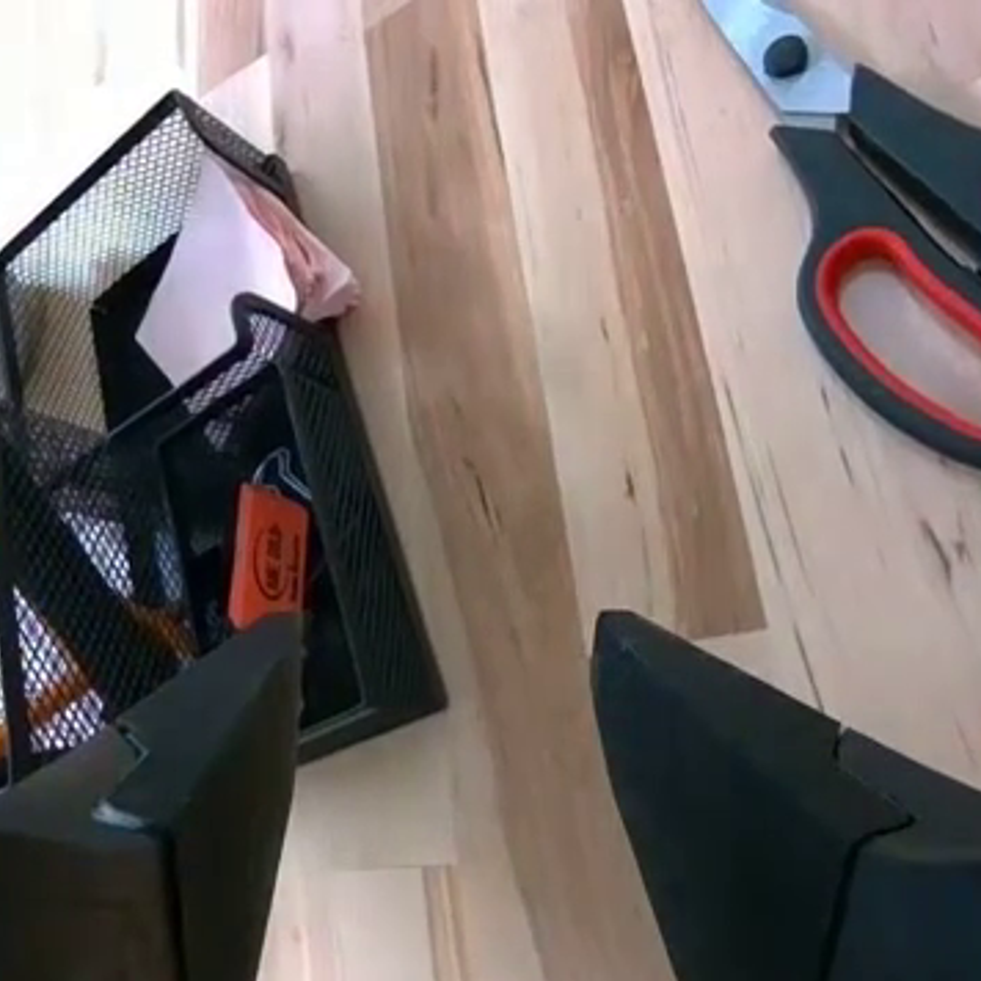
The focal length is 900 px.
Input: What is the separation between the fingertips and the scissors near 883,147 (meters)?
Output: approx. 0.176 metres
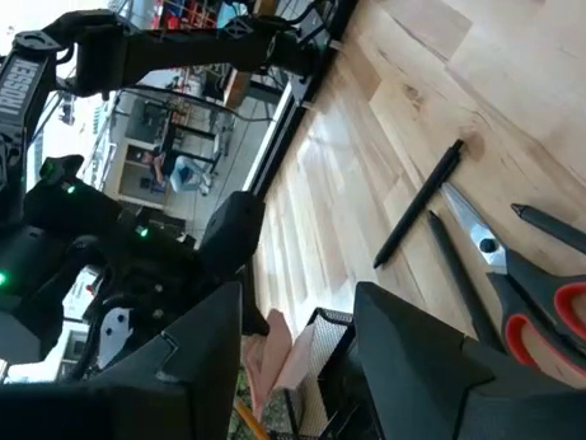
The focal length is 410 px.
Input: What is the separation between the fingertips and the scissors (meters)?
Output: approx. 0.205 metres
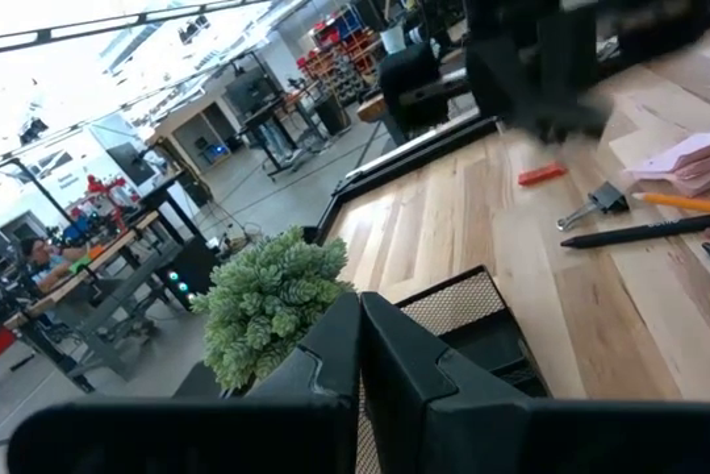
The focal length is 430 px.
Input: What is the separation between the fingertips and the orange pencil near 697,204 (meters)?
Output: approx. 0.329 metres
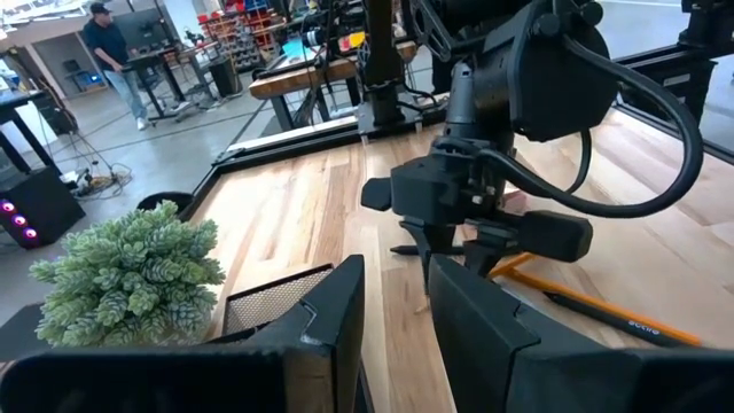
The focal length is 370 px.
Input: What is the separation between the fingertips and the black pen near 635,328 (meters)?
Output: approx. 0.255 metres
